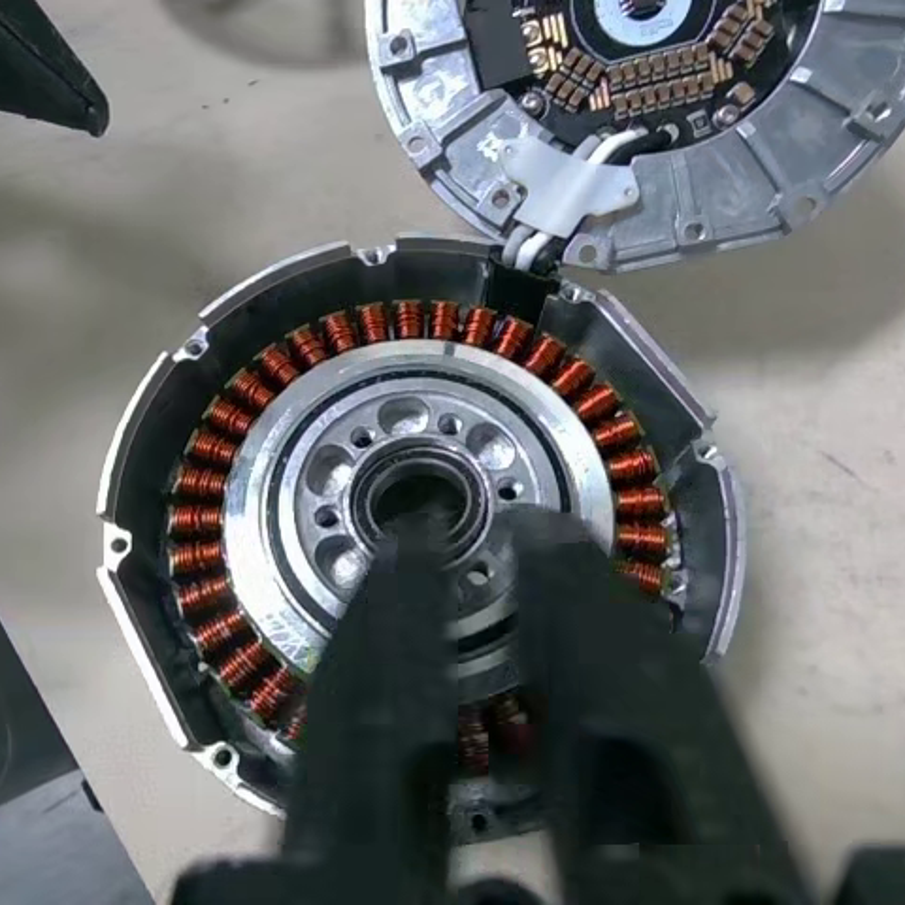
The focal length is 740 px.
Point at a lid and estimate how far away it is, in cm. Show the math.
Location: (747, 108)
Edges: (398, 135), (896, 135)
Size in pixels = 896 - 398 = 498 px
Physical size ≈ 7.7 cm
Distance from the camera = focal length × physical size / size in pixels = 740 × 7.7 / 498 = 11.4 cm
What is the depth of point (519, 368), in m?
0.121
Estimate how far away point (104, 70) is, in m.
0.179
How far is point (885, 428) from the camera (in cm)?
13.8
